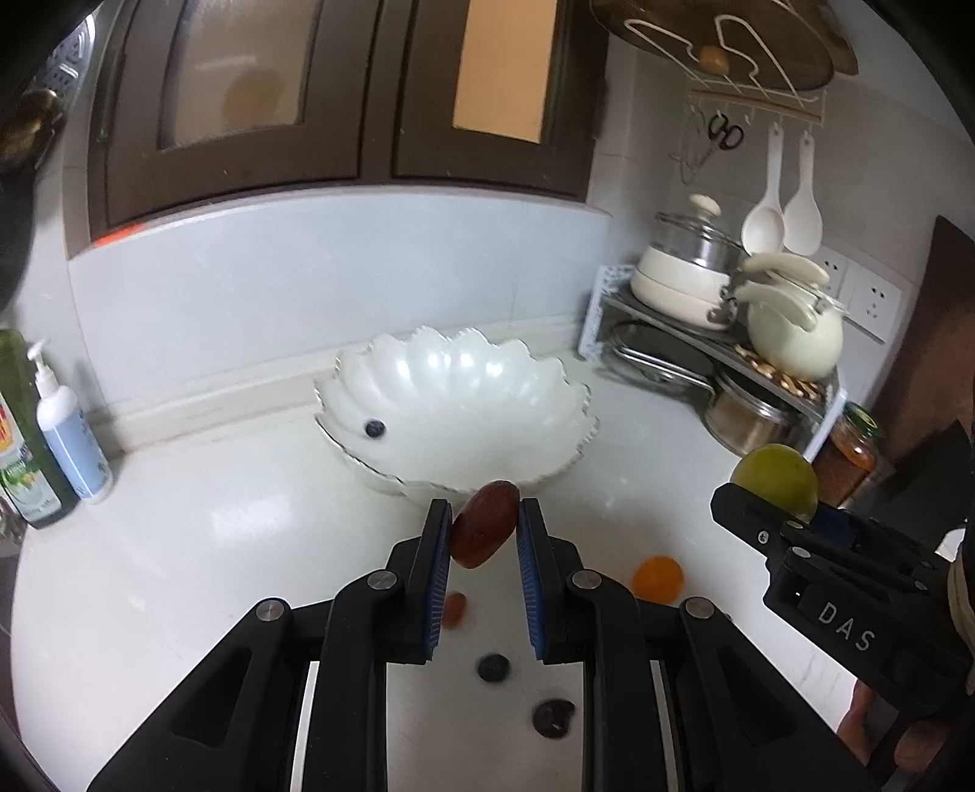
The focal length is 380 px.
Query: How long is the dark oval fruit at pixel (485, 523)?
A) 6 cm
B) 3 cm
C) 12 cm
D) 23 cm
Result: B) 3 cm
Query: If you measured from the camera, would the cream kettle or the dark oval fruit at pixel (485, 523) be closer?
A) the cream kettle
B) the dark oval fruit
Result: B) the dark oval fruit
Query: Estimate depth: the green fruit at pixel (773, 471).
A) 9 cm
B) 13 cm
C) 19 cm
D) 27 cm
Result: B) 13 cm
